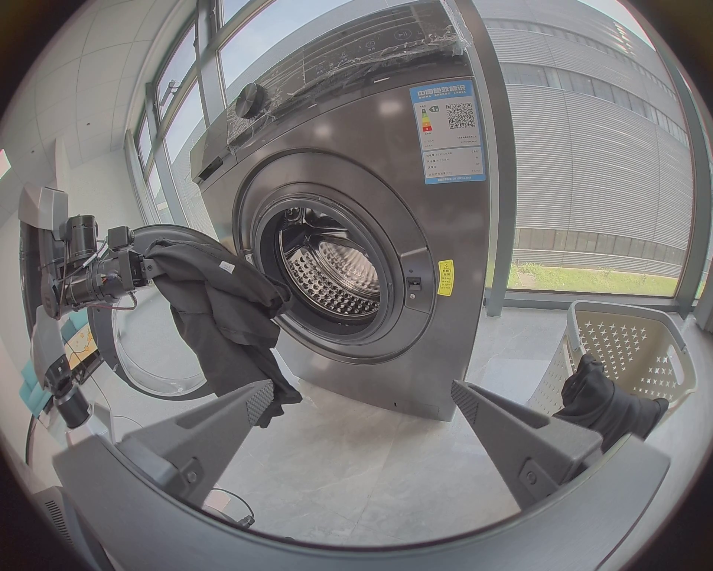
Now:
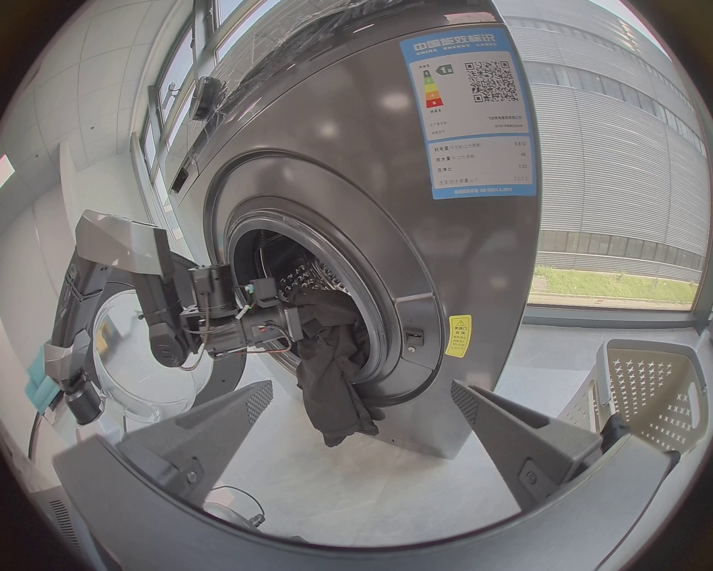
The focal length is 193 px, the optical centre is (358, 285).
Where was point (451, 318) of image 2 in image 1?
[440, 263]
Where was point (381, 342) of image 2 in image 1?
[390, 292]
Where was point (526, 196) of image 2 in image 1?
[479, 181]
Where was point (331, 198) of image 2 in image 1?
[358, 184]
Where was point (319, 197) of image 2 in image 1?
[348, 183]
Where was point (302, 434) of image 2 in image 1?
[308, 409]
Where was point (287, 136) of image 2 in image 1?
[328, 140]
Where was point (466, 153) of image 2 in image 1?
[444, 157]
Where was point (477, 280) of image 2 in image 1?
[454, 235]
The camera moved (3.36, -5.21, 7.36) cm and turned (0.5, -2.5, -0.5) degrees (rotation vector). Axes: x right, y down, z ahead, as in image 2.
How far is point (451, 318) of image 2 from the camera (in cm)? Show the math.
Same point in image 1: (440, 263)
Lens distortion: too large to triangulate
Depth by eye ≈ 15.7 cm
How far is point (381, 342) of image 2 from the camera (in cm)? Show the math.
Same point in image 1: (390, 292)
Lens distortion: small
Corrected for the turn = (390, 292) rotated by (-0.5, 2.5, 0.5) degrees = (399, 294)
Parallax in y = 294 − 342 = -48 px
Pixels from centre = 294 − 285 = 9 px
Depth = (focal length × move down − pixels from centre × move ahead) ÷ parallax = (193 × (-5.21) − 9 × 7.36) ÷ (-48) = (-1005.53 − 66.24) ÷ (-48) = -1071.77 ÷ (-48) = 22.3 cm
